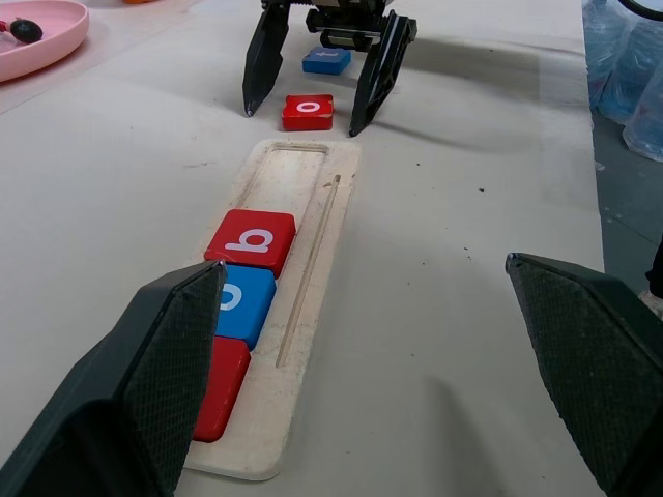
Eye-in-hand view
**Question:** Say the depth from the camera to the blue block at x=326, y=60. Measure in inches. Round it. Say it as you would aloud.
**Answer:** twelve inches

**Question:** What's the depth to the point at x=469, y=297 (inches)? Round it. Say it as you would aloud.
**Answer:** six inches

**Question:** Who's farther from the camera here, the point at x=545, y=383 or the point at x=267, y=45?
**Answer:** the point at x=267, y=45

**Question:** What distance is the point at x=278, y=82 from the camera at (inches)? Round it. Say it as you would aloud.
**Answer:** twelve inches

